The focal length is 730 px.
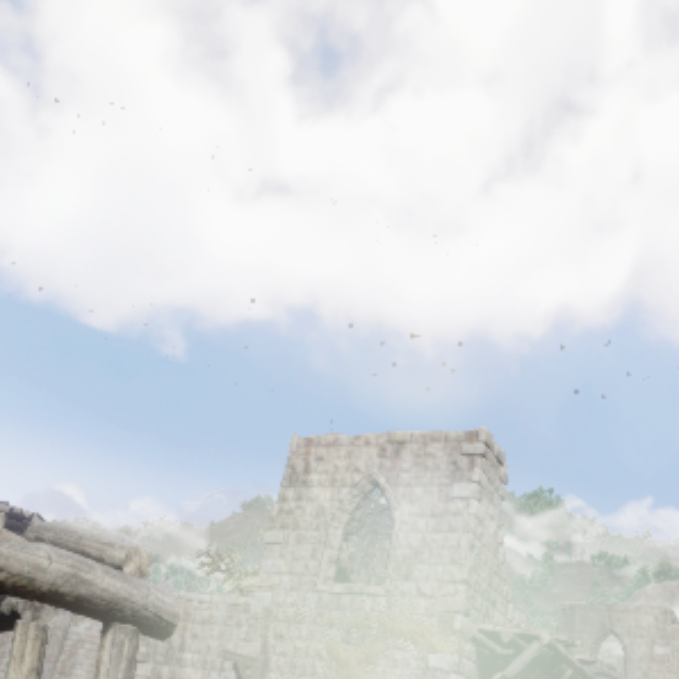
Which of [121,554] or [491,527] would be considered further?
[491,527]

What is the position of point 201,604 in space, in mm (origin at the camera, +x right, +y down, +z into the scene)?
(-4026, 8029, 21332)

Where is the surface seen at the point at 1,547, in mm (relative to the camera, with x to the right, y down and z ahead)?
(-3241, 2091, 7269)

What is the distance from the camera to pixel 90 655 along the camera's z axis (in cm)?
2628

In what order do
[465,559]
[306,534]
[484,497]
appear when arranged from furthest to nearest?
[306,534]
[484,497]
[465,559]

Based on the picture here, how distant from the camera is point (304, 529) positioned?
19.5m

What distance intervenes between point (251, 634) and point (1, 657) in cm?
1283

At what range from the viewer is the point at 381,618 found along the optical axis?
1690 centimetres

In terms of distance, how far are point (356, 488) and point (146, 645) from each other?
8.32 meters

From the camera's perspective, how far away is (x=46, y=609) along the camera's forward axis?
9937 mm

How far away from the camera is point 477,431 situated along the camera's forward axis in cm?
1857

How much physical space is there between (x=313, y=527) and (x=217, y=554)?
12.2 metres

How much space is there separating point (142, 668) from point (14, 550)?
1576cm

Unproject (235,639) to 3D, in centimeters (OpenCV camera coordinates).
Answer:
(-289, 861, 2010)

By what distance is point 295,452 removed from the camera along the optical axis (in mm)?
21164

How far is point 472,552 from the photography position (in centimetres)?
1702

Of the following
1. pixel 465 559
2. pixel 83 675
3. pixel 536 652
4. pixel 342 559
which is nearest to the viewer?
pixel 536 652

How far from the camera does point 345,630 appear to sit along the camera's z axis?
17217 millimetres

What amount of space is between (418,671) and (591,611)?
25.4 metres

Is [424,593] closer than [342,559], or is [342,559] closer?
[424,593]

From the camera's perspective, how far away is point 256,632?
18.4 meters

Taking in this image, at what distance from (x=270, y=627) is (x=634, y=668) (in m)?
25.1

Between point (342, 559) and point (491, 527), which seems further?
point (342, 559)
